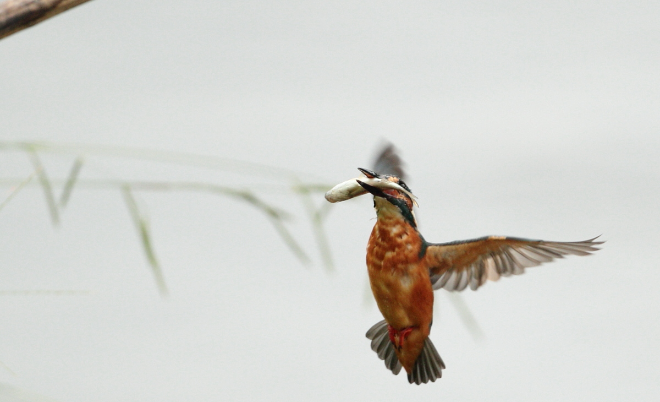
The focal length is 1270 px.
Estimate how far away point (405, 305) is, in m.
0.745
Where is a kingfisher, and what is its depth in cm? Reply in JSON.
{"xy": [428, 269], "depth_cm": 79.4}
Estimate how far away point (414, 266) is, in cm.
76.4
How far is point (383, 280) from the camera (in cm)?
74.3
